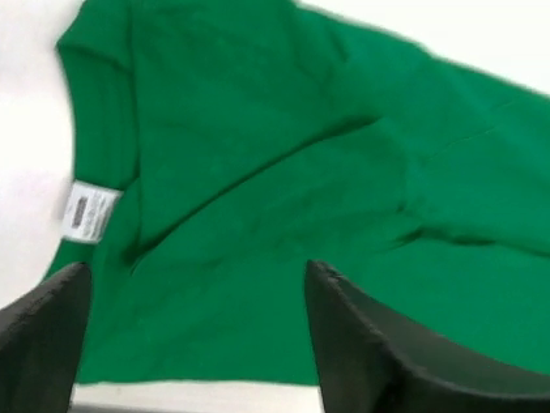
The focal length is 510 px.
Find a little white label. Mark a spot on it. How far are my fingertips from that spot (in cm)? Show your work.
Where the fingertips would meet: pixel (198, 266), depth: about 14.8 cm
Little white label: pixel (88, 211), depth: about 27.9 cm
Ahead = object depth - fingertip depth = 27.9 - 14.8 = 13.1 cm
Right of the fingertips: about -6.8 cm
Down from the fingertips: about -0.8 cm
Total distance = sqrt(ahead^2 + right^2 + down^2) = sqrt(13.1^2 + (-6.8)^2 + (-0.8)^2) = 14.8 cm
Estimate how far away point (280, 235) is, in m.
0.31
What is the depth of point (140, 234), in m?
0.29
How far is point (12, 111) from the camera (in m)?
0.26
